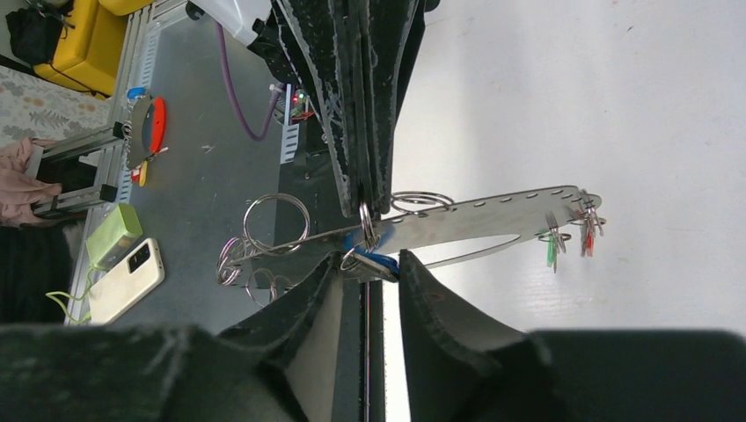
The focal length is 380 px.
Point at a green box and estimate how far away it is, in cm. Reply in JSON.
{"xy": [117, 233], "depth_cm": 60.8}
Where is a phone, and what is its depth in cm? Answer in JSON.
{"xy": [135, 274], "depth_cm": 59.0}
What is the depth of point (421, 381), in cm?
8.0
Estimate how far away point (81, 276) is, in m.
0.668
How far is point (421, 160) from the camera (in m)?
0.436
